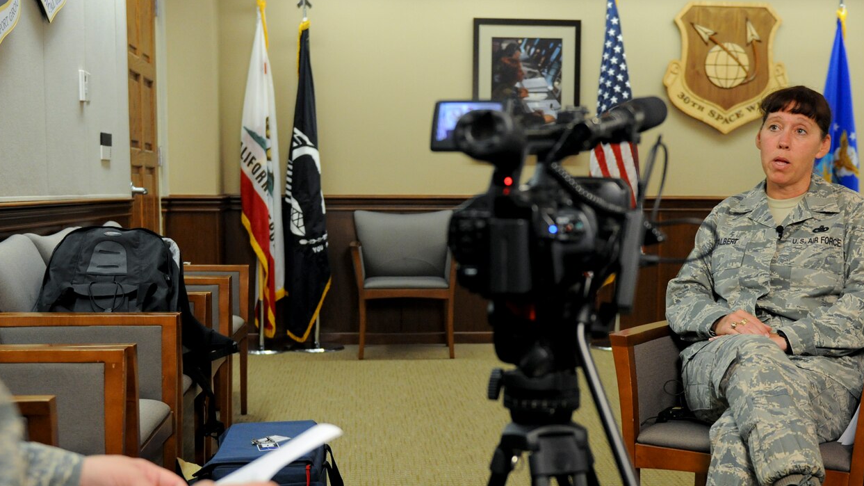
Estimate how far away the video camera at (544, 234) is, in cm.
106.0
